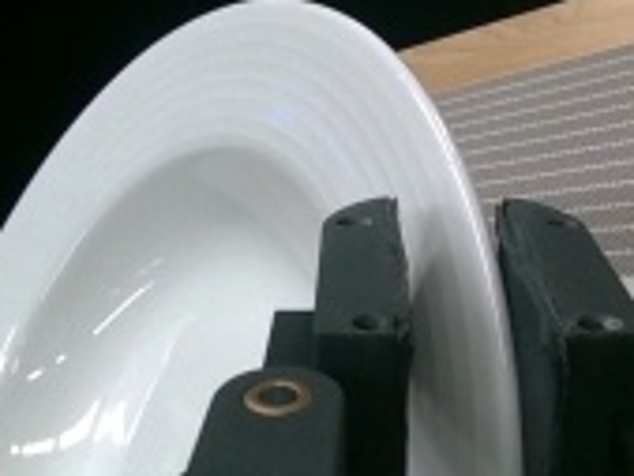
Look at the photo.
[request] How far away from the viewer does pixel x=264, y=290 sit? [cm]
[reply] 18.2cm
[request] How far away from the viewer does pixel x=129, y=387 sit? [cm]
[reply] 21.2cm
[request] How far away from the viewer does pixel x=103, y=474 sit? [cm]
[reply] 21.1cm
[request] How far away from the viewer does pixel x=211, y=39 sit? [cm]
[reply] 18.4cm
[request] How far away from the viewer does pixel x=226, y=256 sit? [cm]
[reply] 19.2cm
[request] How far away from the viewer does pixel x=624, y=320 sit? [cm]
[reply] 7.4cm
